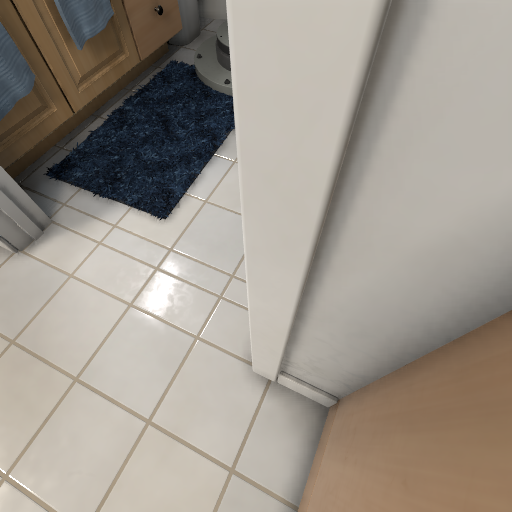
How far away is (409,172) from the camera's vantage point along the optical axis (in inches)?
6.01

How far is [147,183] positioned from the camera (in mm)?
1013

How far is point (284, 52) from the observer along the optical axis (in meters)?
0.120

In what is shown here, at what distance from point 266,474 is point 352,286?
547 millimetres

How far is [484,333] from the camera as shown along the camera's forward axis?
21.5 centimetres

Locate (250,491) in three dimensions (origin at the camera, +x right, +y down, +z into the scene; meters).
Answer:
(-0.011, 0.461, 0.600)

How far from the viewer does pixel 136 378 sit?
70.9 centimetres

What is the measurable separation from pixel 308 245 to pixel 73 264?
857mm

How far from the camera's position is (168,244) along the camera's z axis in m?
0.902

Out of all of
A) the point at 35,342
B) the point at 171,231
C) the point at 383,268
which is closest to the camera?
the point at 383,268

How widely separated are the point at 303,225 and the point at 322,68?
3.84 inches

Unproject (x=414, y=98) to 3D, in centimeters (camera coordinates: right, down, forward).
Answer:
(6.5, -6.4, 12.5)

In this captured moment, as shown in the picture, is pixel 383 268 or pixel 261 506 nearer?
pixel 383 268

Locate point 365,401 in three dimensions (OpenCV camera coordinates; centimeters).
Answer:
(15.4, 20.5, 43.1)

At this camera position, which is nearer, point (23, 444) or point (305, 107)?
point (305, 107)

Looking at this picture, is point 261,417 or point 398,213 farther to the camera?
point 261,417

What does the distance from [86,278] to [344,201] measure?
845mm

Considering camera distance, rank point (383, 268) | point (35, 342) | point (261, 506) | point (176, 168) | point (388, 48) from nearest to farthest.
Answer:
point (388, 48) < point (383, 268) < point (261, 506) < point (35, 342) < point (176, 168)

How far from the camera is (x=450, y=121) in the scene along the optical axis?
126 mm

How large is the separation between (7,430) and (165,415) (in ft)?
1.102

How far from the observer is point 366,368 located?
1.327 ft

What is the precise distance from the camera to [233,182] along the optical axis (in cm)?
103.1

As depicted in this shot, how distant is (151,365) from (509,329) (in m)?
0.703
